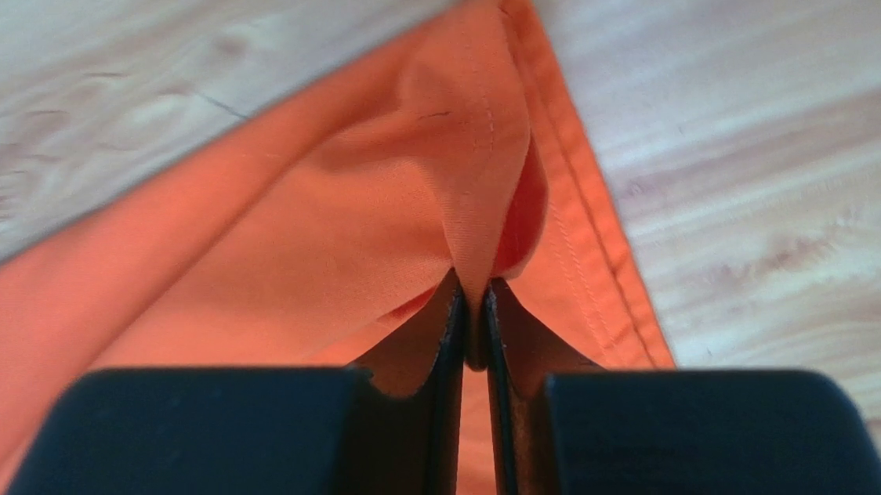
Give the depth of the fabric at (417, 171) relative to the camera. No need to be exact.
19 centimetres
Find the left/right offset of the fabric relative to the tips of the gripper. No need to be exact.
left 2 centimetres
